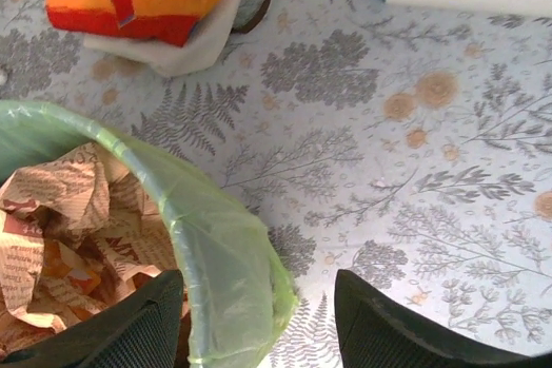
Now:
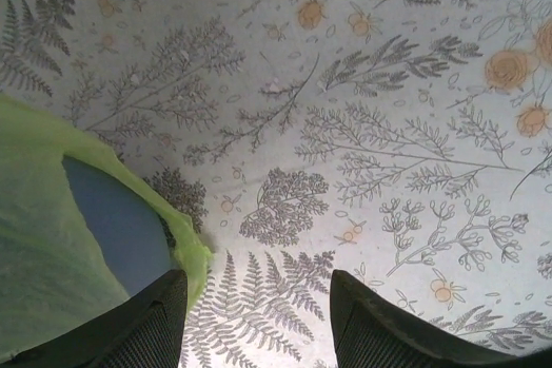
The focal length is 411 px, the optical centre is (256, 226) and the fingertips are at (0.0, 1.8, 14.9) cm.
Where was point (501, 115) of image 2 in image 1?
[543, 236]
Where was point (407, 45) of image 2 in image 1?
[482, 174]
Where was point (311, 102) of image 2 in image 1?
[405, 199]
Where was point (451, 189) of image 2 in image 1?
[498, 280]
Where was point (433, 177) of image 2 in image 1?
[486, 269]
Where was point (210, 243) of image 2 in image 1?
[312, 284]
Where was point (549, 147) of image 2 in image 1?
out of view
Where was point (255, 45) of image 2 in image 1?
[372, 151]
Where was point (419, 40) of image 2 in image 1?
[491, 172]
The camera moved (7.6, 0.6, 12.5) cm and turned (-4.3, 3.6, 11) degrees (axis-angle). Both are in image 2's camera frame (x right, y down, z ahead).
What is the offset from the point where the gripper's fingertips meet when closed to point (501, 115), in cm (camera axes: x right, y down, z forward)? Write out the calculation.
In image 1: (543, 236)
Lens distortion: small
With the camera's turn undone = (543, 236) rotated by (4.3, -3.6, -11) degrees = (502, 155)
Parallax in y = 155 - 115 = 40 px
Pixels from centre = 155 - 226 = -71 px
Depth = (focal length · move down - pixels from centre · move ahead) / parallax = (411 · 0.6 - (-71) · 12.5) / 40 = (246.6 - (-887.5)) / 40 = 1134.1 / 40 = 28.4 cm
Right of the camera ≈ 17.2 cm
Down from the camera ≈ -7.8 cm
Offset = (right, down, depth) - fingertips = (17.2, -7.8, 28.4) - (0.0, 1.8, 14.9) = (17.2, -9.6, 13.5) cm
Between the fingers? no
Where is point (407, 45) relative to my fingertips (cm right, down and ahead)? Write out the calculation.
In image 1: (482, 174)
Lens distortion: small
With the camera's turn undone = (482, 174) rotated by (4.3, -3.6, -11) degrees = (436, 105)
Parallax in y = 105 - 45 = 60 px
Pixels from centre = 105 - 226 = -121 px
Depth = (focal length · move down - pixels from centre · move ahead) / parallax = (411 · 0.6 - (-121) · 12.5) / 60 = (246.6 - (-1512.5)) / 60 = 1759.1 / 60 = 29.3 cm
Right of the camera ≈ 10.9 cm
Down from the camera ≈ -13.0 cm
Offset = (right, down, depth) - fingertips = (10.9, -13.0, 29.3) - (0.0, 1.8, 14.9) = (10.9, -14.8, 14.4) cm
Between the fingers? no
